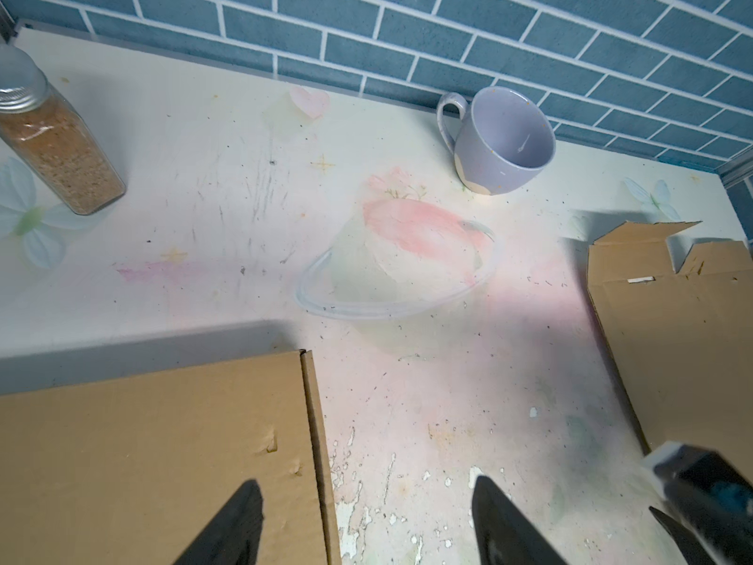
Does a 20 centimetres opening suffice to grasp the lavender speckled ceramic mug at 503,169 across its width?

Yes.

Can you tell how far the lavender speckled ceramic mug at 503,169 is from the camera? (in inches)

The distance between the lens and the lavender speckled ceramic mug at 503,169 is 14.6 inches.

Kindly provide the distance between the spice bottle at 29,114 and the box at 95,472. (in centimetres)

A straight line from the spice bottle at 29,114 to the box at 95,472 would be 23.8 centimetres long.

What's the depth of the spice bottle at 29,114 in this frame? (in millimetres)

In camera coordinates, the spice bottle at 29,114 has a depth of 225 millimetres.

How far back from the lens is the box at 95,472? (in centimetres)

The box at 95,472 appears at a camera distance of 21.0 centimetres.

